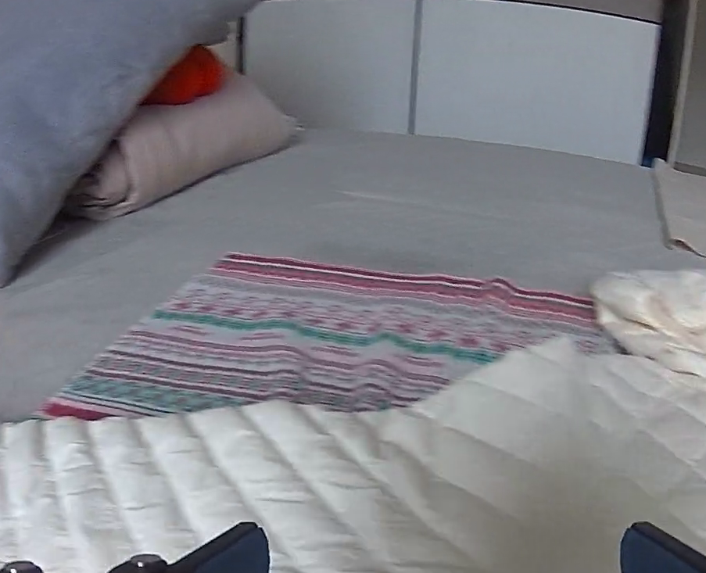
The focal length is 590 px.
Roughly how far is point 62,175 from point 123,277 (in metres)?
0.198

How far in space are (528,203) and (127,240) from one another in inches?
24.21

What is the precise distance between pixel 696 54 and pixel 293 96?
2653 mm

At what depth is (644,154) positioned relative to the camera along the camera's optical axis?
6.400 ft

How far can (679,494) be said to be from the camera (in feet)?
0.904

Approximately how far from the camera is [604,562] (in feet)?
0.823

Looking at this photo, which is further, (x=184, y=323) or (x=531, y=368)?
(x=184, y=323)

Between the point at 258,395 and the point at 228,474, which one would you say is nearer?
the point at 228,474

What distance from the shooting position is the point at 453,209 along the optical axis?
0.868m

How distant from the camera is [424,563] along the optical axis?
251mm

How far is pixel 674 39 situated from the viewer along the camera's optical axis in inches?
69.90

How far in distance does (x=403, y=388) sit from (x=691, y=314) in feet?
0.898

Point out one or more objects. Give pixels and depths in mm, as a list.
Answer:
- beige folded pillow (198,145): 978 mm
- white quilted jacket (534,458): 306 mm
- grey pillow (34,91): 669 mm
- striped patterned blanket (315,333): 509 mm

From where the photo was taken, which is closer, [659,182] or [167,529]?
[167,529]

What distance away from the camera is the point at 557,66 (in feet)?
6.296

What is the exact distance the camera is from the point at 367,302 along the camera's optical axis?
0.568m

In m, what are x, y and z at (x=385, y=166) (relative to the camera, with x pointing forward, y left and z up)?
(1.128, -0.060, 0.237)

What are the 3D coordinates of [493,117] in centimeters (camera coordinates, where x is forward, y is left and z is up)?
(206.9, -50.3, 64.7)
